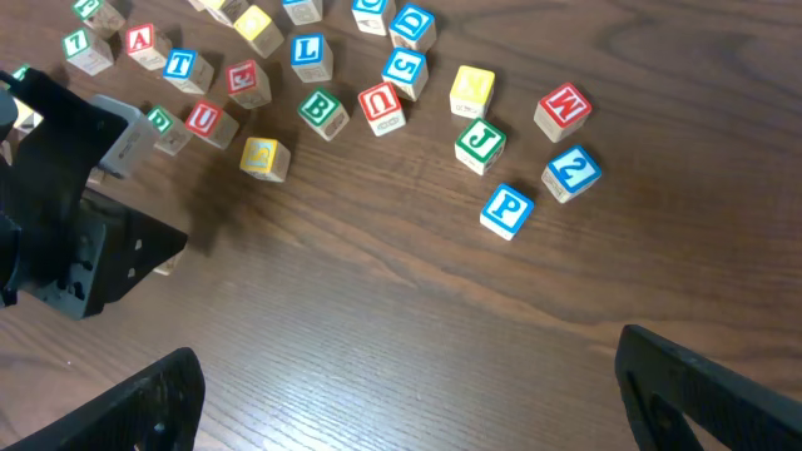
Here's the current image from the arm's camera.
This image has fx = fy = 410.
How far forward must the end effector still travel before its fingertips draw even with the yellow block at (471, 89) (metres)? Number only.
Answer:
0.278
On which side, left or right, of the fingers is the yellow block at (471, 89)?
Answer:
right
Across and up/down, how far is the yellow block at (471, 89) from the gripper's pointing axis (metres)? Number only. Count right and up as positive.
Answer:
[0.060, 0.033]
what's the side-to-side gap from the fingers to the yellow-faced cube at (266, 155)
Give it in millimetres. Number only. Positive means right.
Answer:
-115
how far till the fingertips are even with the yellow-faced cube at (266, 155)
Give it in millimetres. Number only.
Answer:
273
